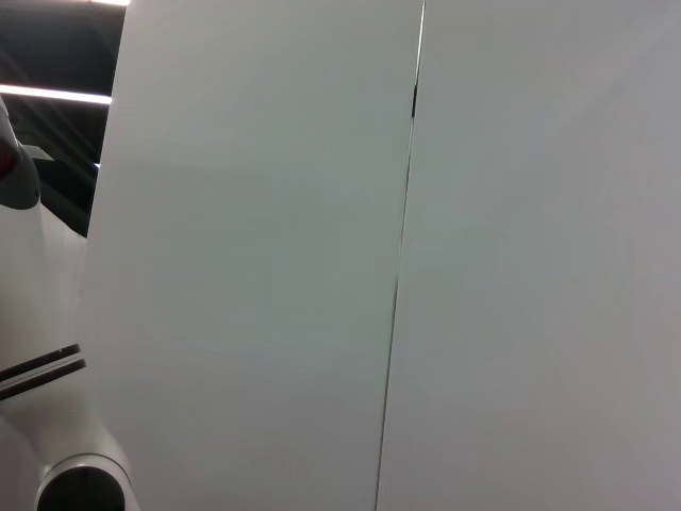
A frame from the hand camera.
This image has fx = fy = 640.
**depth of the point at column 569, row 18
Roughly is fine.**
885 mm.

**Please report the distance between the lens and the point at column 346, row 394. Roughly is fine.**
775 mm.

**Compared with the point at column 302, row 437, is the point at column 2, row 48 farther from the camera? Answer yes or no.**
Yes.

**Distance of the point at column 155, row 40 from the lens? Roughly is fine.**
837 mm.

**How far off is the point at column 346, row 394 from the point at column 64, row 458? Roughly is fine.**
364 mm.

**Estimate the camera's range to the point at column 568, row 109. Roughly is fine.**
861 mm.

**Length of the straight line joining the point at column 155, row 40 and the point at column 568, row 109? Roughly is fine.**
546 mm.

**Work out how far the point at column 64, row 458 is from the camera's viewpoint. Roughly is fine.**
474 mm.

